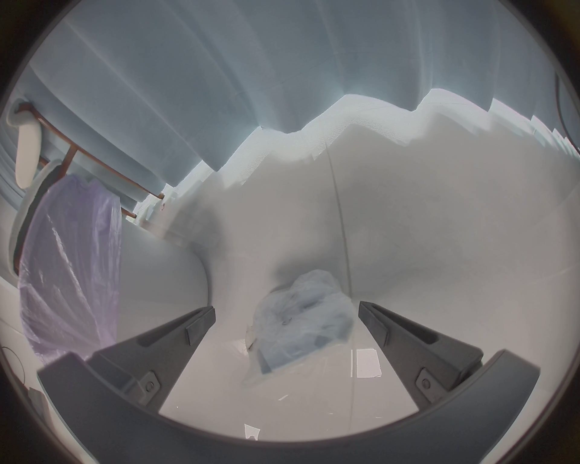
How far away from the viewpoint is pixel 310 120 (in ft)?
0.769

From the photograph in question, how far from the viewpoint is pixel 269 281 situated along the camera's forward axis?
20.2 centimetres

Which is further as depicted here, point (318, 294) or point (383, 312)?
point (318, 294)

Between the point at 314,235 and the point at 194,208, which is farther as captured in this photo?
the point at 194,208

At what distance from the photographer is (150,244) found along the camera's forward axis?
0.164m

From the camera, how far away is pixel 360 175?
0.211 m

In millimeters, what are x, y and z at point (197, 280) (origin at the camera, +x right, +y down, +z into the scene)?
(-139, 72, 212)

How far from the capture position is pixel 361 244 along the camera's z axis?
0.579ft

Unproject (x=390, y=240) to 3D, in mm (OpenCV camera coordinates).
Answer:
(119, 10, 164)

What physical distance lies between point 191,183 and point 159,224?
178 millimetres

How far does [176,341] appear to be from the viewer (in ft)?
0.168

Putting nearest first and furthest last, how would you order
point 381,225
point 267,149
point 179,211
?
point 381,225, point 267,149, point 179,211

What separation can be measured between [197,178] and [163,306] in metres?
0.387

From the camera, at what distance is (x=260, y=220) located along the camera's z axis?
0.812ft

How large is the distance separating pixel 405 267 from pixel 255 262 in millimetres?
193

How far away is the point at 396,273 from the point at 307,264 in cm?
10.3

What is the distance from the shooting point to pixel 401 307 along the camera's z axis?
0.133m

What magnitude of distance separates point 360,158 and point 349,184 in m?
0.057

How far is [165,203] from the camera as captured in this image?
463mm

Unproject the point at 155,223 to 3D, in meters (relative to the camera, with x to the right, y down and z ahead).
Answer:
(-0.466, -0.032, 0.444)

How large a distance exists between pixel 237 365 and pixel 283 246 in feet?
0.604

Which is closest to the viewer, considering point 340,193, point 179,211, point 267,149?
point 340,193

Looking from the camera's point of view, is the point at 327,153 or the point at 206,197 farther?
the point at 206,197
